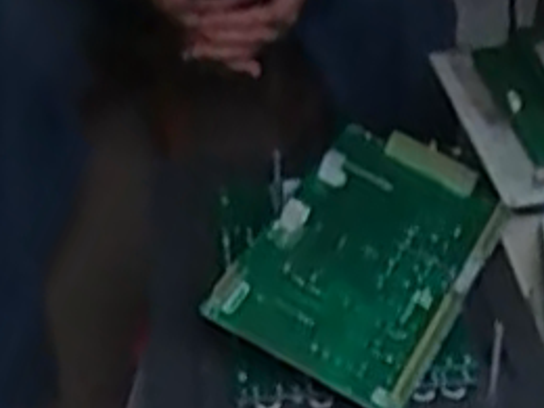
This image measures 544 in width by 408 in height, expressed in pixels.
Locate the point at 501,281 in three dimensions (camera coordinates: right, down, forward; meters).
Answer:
(0.140, 0.047, 0.732)

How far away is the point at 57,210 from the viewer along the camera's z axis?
126.0 cm

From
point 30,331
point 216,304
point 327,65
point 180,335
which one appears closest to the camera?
point 216,304

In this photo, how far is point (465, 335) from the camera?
0.68 meters

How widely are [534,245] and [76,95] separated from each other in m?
0.58

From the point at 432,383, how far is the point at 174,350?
0.15 meters

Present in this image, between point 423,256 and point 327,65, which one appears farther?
point 327,65

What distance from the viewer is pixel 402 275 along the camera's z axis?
681 millimetres

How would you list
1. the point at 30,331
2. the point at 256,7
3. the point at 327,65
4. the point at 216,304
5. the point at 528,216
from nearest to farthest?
1. the point at 216,304
2. the point at 528,216
3. the point at 256,7
4. the point at 327,65
5. the point at 30,331

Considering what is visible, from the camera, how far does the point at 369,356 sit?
2.099 ft

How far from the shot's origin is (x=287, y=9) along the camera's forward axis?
1016 mm

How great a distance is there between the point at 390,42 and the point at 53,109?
1.142ft

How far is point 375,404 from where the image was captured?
618mm

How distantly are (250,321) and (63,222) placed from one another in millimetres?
656

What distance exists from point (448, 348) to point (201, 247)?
0.18 m

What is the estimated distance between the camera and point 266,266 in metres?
0.66

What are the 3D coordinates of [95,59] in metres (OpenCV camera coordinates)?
(-0.176, -0.144, 1.213)

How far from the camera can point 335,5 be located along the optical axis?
1.17m

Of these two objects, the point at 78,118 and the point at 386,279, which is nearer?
the point at 386,279

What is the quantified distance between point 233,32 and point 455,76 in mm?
214

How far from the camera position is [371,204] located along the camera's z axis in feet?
2.35

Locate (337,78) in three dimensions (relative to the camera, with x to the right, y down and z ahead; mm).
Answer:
(63, -121, 1159)
